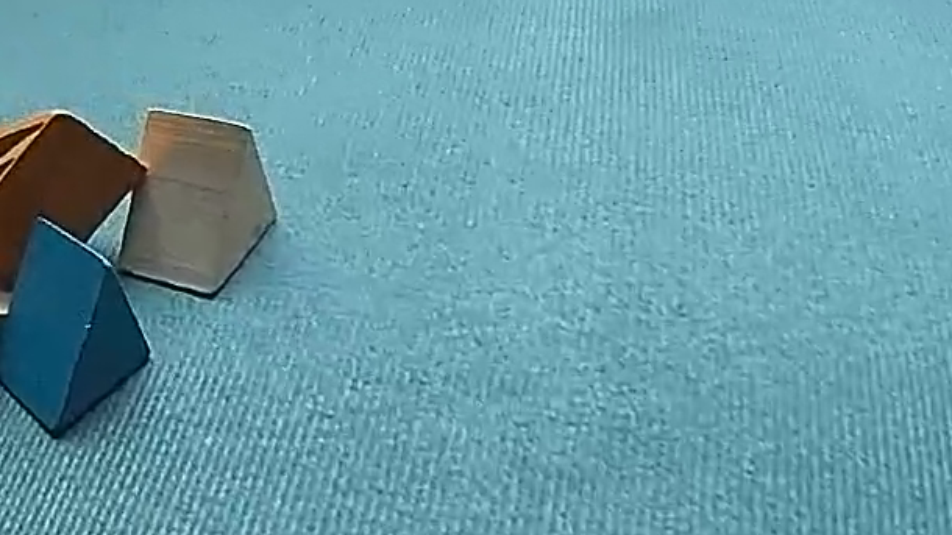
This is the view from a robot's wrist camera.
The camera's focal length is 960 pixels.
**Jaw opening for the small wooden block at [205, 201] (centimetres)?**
Around 3.4 cm.

